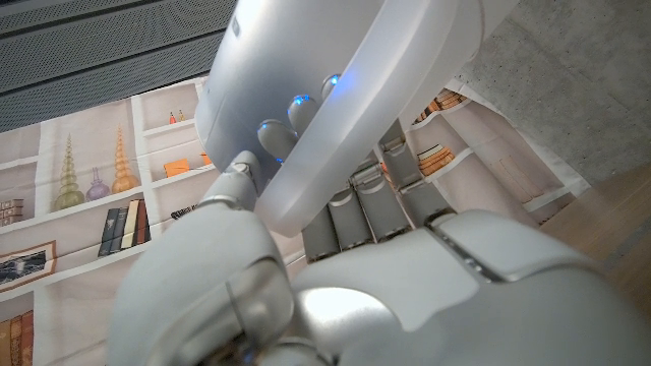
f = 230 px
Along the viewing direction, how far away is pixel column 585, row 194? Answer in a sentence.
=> From the lens, pixel column 585, row 194 is about 56.9 cm away.
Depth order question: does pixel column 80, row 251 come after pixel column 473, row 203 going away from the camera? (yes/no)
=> No
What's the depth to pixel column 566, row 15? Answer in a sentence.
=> Relative to the camera, pixel column 566, row 15 sits at a depth of 53.6 cm.
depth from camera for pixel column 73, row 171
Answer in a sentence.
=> Pixel column 73, row 171 lies at roughly 55.0 cm from the camera.
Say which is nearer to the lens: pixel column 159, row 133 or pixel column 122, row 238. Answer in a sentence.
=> Looking at pixel column 159, row 133 and pixel column 122, row 238, what sits nearer the lens is pixel column 122, row 238.
